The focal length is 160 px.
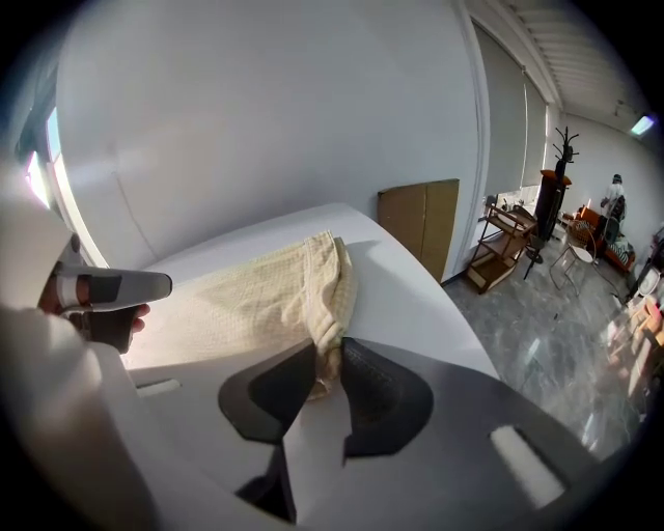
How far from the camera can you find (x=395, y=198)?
658 mm

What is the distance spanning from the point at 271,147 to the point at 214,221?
351 mm

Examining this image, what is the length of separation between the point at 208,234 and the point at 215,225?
0.05 meters

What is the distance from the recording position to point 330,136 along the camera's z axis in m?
0.48

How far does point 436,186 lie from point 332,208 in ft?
2.17

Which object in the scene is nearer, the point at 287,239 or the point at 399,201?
the point at 287,239

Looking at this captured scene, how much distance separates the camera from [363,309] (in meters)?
0.15

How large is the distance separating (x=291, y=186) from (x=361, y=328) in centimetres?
56.5

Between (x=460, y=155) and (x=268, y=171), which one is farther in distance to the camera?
(x=460, y=155)

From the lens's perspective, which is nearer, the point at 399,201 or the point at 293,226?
the point at 293,226

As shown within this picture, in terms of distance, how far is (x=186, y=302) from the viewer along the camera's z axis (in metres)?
0.19

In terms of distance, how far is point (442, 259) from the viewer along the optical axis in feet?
3.40

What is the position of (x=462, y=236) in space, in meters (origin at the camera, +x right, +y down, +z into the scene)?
(1.070, -0.212, 1.045)

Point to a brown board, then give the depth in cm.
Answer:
(420, 223), 78.1 cm

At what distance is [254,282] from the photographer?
19.4 centimetres

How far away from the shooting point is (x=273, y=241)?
1.100 feet

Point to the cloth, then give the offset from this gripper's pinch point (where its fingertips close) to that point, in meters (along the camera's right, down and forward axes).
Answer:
[258, 301], offset (-0.073, -0.010, 0.058)

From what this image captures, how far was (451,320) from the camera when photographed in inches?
4.56

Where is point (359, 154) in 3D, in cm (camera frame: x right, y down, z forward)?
(11.5, -43.1, 54.1)
